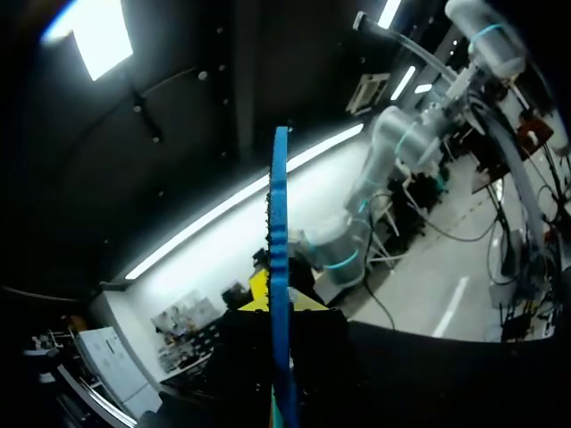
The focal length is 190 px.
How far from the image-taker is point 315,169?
378.9 cm

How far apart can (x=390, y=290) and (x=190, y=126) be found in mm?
3416

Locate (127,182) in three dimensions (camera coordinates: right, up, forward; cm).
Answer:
(-224.8, 46.8, 196.2)

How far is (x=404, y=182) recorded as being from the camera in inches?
136.38

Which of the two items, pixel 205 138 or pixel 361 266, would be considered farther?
pixel 205 138

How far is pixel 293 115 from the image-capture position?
3216 mm

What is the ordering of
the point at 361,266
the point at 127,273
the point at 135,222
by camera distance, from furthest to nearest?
1. the point at 135,222
2. the point at 127,273
3. the point at 361,266

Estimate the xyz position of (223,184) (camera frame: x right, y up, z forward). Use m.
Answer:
(-1.074, 0.519, 3.149)

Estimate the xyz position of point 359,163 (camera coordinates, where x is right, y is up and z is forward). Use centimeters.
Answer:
(170.8, 118.6, 401.8)

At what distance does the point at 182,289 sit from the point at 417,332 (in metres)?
3.298

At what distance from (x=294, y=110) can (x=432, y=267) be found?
3.292 metres

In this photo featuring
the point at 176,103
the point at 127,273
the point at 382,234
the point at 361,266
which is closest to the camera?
the point at 361,266

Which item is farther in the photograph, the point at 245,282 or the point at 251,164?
the point at 251,164

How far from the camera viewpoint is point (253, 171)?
3293mm

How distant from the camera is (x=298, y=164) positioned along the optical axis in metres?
3.579

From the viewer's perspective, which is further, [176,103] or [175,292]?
[175,292]

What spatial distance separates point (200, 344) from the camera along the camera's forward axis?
2096mm

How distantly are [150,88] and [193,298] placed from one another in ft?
10.059

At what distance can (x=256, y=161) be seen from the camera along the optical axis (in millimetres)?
3359

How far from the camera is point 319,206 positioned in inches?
138.46

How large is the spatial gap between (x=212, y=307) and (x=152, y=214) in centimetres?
191.6

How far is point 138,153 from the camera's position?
1803 mm

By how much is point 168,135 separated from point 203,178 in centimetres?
122.1
